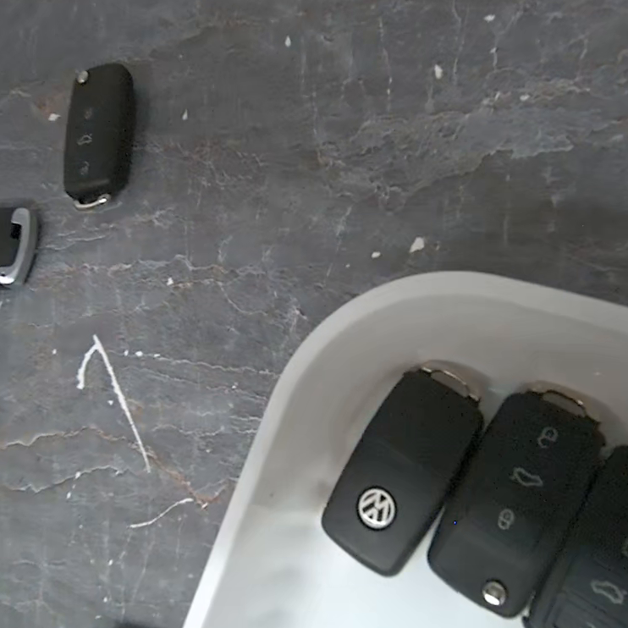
max dimension of the black car key located at (405, 462): 6.7 centimetres
the black car key located at (405, 462) physical width: 3.2 centimetres
the black car key located at (405, 462) z distance from camera: 19.0 centimetres
